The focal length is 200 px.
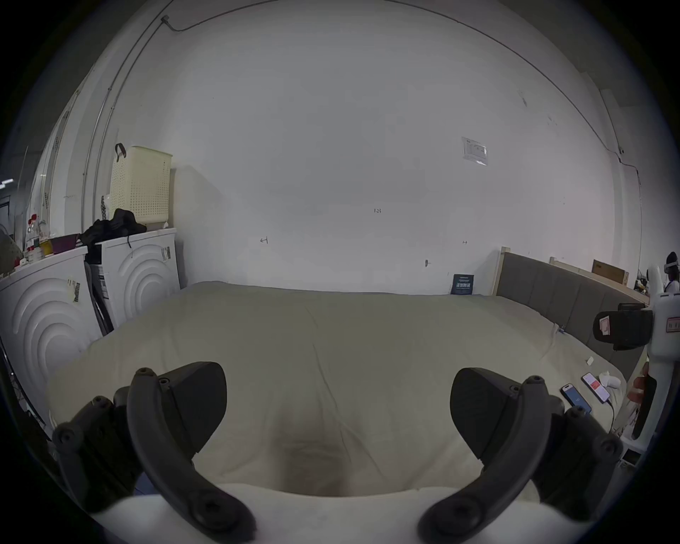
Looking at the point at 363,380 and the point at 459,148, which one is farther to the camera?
the point at 459,148

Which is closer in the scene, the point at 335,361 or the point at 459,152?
the point at 335,361

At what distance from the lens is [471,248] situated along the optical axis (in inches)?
45.92

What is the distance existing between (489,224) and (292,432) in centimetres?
154.0

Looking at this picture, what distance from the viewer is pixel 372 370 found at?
1.650 ft

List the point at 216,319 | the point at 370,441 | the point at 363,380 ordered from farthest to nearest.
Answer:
the point at 216,319 → the point at 363,380 → the point at 370,441

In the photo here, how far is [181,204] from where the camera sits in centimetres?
103.3

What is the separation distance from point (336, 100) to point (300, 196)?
25.71 inches

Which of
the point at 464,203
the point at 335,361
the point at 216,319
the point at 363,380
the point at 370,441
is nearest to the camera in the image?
the point at 370,441

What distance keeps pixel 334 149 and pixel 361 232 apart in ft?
1.648

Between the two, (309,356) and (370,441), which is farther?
(309,356)

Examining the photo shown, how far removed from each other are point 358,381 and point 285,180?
1.047 m

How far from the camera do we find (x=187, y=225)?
1.073m

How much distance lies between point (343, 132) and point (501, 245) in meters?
1.329

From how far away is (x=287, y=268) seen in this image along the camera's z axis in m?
1.163

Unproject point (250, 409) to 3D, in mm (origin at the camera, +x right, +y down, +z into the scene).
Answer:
(-192, 293, 339)

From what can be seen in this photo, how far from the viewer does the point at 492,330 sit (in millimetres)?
682

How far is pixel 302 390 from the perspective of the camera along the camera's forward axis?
0.417m

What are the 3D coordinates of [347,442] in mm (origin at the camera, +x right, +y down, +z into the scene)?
(13, 319, 289)

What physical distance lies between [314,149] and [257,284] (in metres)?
0.875

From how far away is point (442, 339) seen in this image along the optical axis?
2.137 ft

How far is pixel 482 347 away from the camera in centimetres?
57.4

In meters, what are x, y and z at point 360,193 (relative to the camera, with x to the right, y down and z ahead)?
(0.114, -0.446, 1.068)
